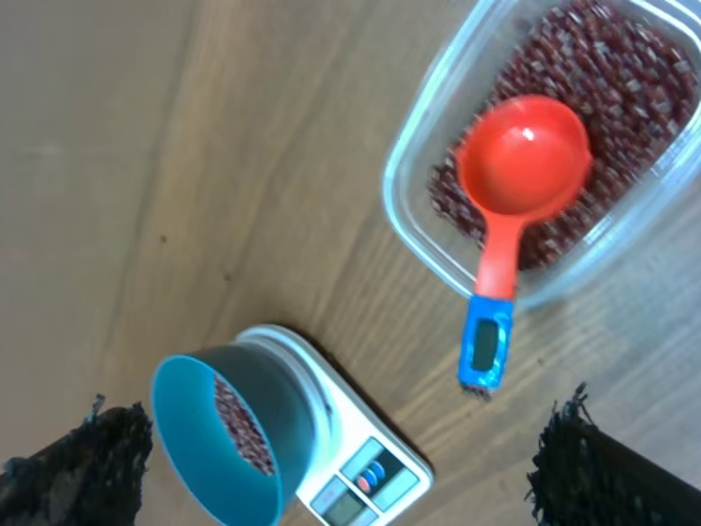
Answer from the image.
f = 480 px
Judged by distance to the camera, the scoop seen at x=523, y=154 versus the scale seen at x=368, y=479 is closer.
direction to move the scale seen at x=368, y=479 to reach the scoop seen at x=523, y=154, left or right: right
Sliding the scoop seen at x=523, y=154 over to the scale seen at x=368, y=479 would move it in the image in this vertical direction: down.
